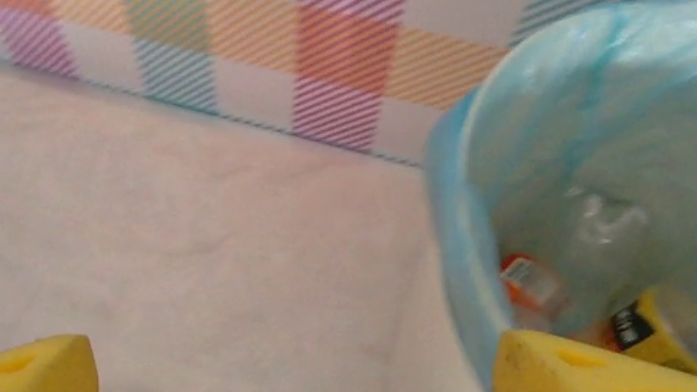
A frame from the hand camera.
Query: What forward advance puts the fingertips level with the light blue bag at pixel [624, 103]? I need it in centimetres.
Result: Estimated 24.5 centimetres.
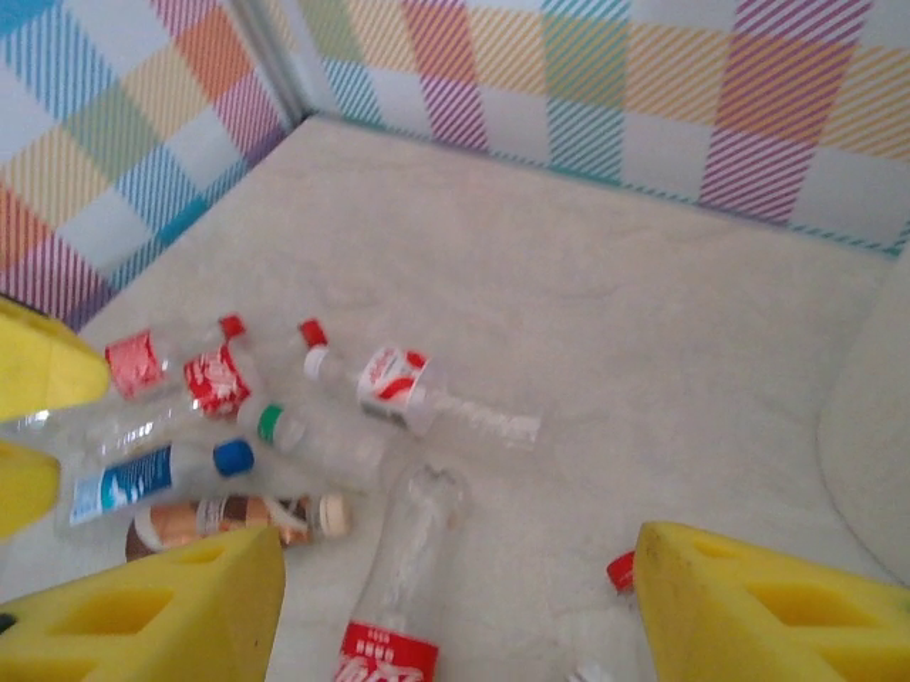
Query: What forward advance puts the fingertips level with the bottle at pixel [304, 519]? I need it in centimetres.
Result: Estimated 25.5 centimetres.
